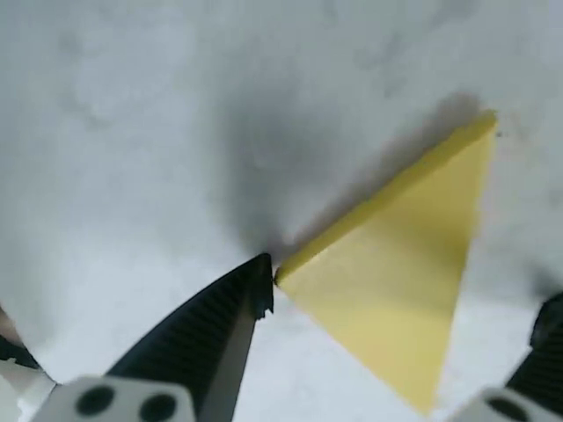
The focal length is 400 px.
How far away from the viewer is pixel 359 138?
3.75 inches

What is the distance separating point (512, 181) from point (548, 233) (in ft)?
0.057

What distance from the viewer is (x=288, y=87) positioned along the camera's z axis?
93 mm

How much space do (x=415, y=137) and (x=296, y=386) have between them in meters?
0.098

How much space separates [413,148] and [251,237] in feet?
0.167

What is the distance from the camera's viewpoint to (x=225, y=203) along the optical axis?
111 mm

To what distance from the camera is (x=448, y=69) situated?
8.5 centimetres

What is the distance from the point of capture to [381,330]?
120 mm

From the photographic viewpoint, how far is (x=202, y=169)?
0.107 metres

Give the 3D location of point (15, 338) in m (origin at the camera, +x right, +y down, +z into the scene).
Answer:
(-0.113, 0.052, 0.163)

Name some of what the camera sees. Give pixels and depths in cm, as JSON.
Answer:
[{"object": "yellow triangle", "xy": [413, 264], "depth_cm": 10.7}]

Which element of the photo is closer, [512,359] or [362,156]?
[362,156]

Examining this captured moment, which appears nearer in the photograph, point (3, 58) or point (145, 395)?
point (145, 395)

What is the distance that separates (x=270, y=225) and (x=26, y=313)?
109mm

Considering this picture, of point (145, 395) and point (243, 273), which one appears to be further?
point (243, 273)

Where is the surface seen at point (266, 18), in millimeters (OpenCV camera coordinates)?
(-5, -42, 87)

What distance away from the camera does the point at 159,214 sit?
0.117 meters

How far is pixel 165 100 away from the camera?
100 mm
